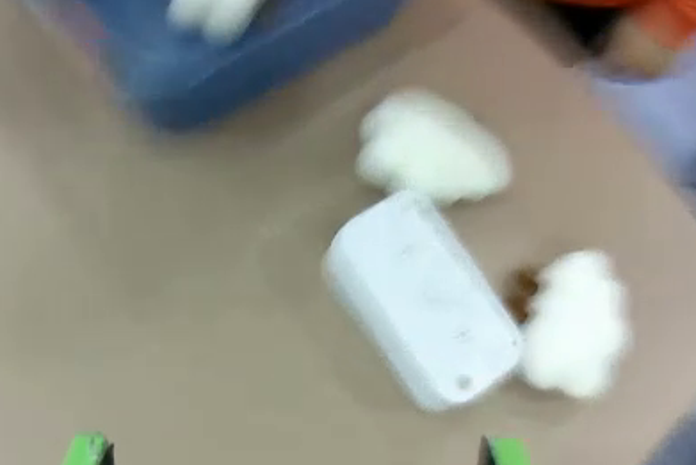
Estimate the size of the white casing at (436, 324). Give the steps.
True size ≈ 13.6 cm
Endpoints: (360, 215), (485, 393)
Size in pixels = √((485 − 360)² + (393 − 215)²) = 218 px
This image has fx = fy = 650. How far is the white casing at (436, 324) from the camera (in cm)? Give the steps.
Depth = focal length × true size ÷ size in pixels = 650 × 13.6 ÷ 218 = 40.6 cm
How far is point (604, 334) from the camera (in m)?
0.40
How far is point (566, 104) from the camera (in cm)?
50.5
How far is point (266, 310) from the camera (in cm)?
42.9
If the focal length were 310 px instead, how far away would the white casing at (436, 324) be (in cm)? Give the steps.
Depth = focal length × true size ÷ size in pixels = 310 × 13.6 ÷ 218 = 19.3 cm
